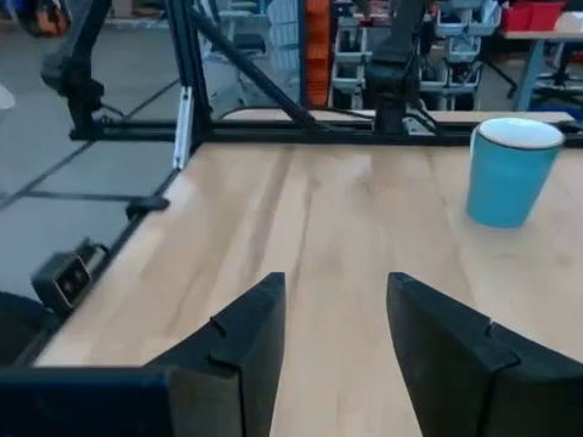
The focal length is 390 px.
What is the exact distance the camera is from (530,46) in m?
2.14

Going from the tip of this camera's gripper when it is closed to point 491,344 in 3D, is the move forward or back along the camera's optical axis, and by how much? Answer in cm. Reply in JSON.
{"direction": "back", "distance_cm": 4.4}

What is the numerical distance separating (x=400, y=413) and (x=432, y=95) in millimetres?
2144

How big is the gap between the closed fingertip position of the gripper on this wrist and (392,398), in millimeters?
254

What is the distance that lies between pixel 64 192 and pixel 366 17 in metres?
2.02

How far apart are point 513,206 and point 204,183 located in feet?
1.45

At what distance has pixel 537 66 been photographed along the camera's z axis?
2.21 meters

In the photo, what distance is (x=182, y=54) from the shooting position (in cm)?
66.4

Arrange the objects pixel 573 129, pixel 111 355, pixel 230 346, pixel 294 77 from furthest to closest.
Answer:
pixel 294 77 → pixel 573 129 → pixel 111 355 → pixel 230 346

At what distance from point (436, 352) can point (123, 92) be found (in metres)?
3.73

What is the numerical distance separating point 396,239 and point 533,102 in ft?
9.93

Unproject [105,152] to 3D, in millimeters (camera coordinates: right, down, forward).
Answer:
(-1335, -473, 2818)

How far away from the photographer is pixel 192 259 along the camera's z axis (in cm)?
47.5

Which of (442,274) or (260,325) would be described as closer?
(260,325)

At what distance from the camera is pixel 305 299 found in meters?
0.41

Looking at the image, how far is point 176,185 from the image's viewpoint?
62.9 centimetres

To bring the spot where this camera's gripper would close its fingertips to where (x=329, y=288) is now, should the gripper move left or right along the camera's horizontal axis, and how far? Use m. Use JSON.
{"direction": "right", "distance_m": 0.029}

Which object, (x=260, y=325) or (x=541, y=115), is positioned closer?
(x=260, y=325)

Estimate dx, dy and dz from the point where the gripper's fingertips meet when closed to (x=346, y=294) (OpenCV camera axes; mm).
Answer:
(47, 62, 308)

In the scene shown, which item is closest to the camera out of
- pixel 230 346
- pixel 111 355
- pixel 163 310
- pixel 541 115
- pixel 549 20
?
pixel 230 346

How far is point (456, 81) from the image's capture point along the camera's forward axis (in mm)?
2113

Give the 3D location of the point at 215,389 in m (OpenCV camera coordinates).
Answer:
(-0.009, 0.021, 0.047)

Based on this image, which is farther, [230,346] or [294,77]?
[294,77]

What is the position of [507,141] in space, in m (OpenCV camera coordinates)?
(0.245, -0.088, 0.441)

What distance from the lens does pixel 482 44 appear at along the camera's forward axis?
6.485 feet

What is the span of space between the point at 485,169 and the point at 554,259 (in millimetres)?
130

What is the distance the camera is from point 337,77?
2.22 m
